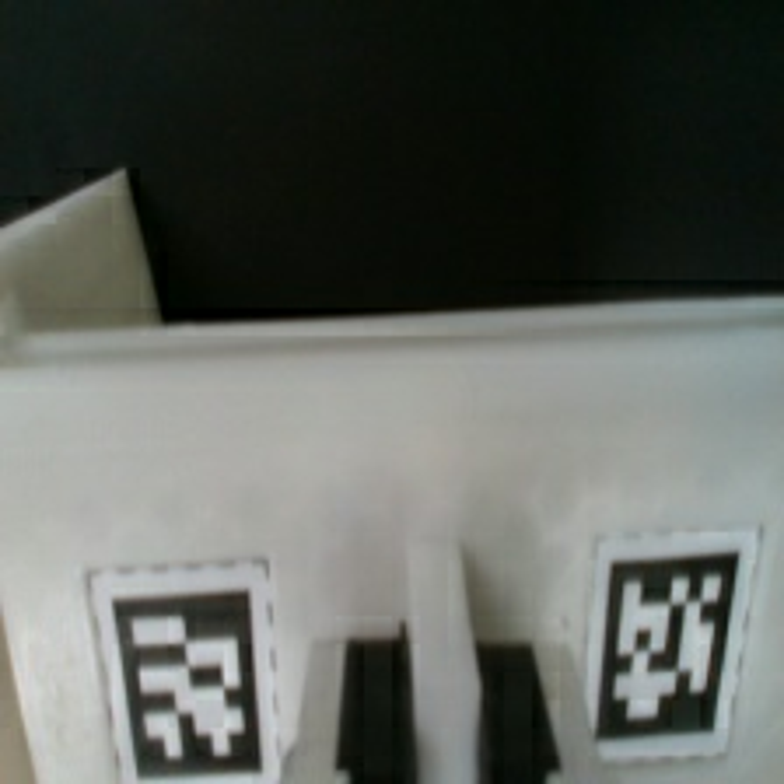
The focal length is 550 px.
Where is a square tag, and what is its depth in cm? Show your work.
Location: (190, 656)
Opposite edges: (108, 681), (276, 671)
Span in pixels = √((276 − 108)² + (681 − 671)²) = 168 px
Physical span ≈ 3.3 cm
Distance from the camera = focal length × physical span ÷ span in pixels = 550 × 3.3 ÷ 168 = 10.8 cm
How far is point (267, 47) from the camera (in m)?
0.123
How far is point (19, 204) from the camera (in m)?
0.127
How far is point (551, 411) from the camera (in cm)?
10.2
